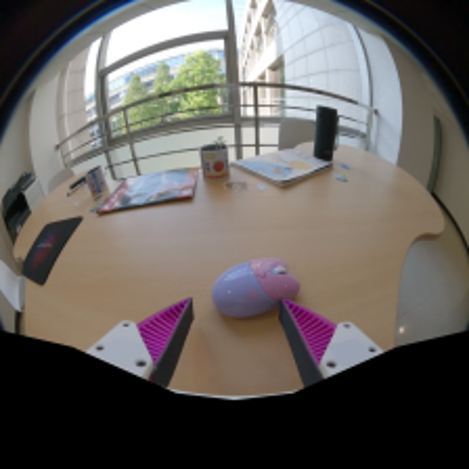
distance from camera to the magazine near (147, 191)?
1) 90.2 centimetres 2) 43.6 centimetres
2
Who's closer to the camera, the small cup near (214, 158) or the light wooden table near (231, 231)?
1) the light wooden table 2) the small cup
1
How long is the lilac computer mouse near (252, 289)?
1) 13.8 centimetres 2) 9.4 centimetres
2
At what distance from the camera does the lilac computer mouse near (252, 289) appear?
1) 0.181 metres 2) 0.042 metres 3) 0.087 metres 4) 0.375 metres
1
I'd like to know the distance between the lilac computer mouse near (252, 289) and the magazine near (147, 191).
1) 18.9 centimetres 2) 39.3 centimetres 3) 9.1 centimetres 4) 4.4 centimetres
2
